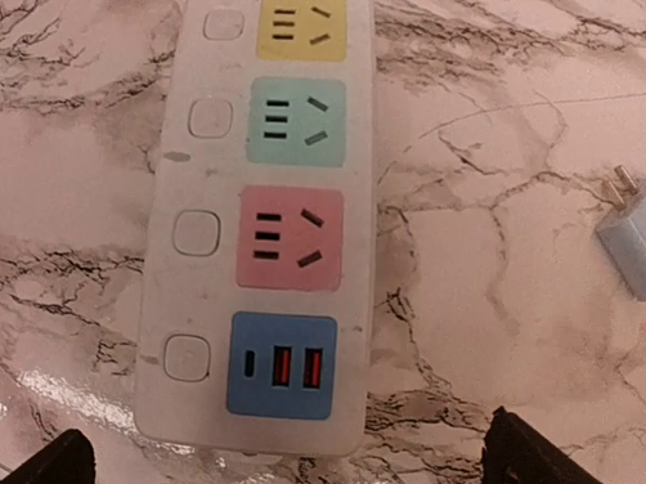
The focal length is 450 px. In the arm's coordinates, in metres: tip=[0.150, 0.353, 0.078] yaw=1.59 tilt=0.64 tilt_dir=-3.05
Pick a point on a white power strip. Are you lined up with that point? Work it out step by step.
White power strip: pixel (252, 359)
Spot straight below the gripper: (288, 419)
Offset right in the picture ≈ -0.012 m
Offset up in the picture ≈ 0.020 m
Picture right, in the arm's axes = (cos(yaw), sin(yaw)) = (cos(1.59), sin(1.59)) = (-0.019, 1.000)
Picture up, in the arm's axes = (-sin(yaw), cos(yaw)) = (-1.000, -0.019)
Move = offset right × picture right + offset up × picture up = -0.012 × (-0.019, 1.000) + 0.020 × (-1.000, -0.019) = (-0.020, -0.012) m
New position = tip + move = (0.150, 0.353) + (-0.020, -0.012) = (0.130, 0.341) m
Length of the move = √((-0.020)² + (-0.012)²) = 0.023 m
Lined up (within 0.02 m)? 0.023 ≥ 0.02, so no
